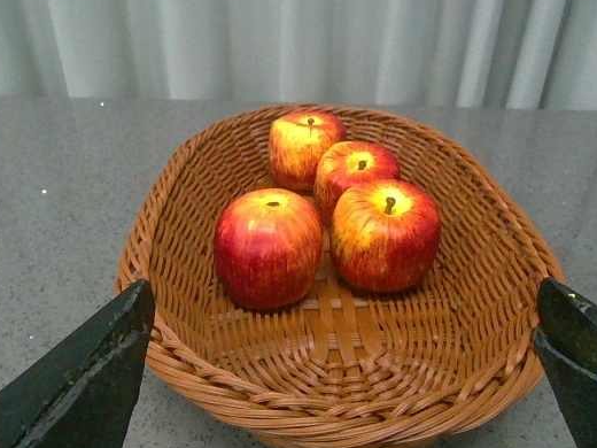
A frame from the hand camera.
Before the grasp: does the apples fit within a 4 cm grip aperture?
No

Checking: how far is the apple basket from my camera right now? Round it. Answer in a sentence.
From where the picture was taken, the apple basket is about 17 cm away.

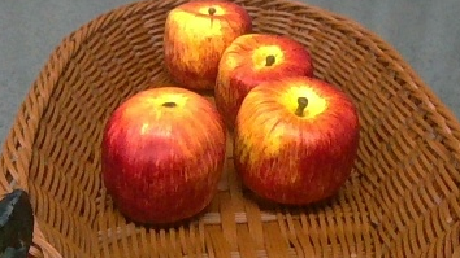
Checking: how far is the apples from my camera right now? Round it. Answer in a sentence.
From where the picture was taken, the apples is about 27 cm away.

